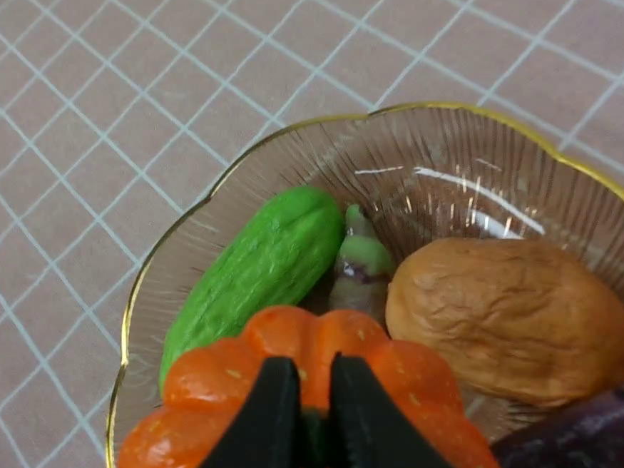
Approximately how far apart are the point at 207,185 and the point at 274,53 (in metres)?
0.102

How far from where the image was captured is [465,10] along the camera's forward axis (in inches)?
15.18

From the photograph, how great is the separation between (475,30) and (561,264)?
0.185m

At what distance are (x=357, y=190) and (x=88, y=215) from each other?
162 millimetres

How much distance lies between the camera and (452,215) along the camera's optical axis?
300 mm

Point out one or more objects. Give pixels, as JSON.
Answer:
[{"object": "pumpkin", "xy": [209, 377]}]

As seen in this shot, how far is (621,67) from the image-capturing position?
341mm

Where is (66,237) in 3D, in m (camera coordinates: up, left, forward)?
(-0.002, 0.142, 0.369)

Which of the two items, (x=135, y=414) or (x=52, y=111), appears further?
(x=52, y=111)

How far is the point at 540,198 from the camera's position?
11.26 inches

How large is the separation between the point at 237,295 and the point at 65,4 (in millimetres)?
317

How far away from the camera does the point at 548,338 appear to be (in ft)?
0.752

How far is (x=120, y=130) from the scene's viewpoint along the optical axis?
0.401m

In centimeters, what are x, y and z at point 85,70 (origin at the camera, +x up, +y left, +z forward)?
(11.2, 15.4, 43.6)

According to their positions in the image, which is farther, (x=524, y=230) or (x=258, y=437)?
(x=524, y=230)

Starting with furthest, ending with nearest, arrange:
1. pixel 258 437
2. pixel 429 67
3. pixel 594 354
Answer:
1. pixel 429 67
2. pixel 594 354
3. pixel 258 437

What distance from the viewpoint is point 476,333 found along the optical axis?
0.774 feet

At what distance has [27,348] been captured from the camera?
0.355 metres
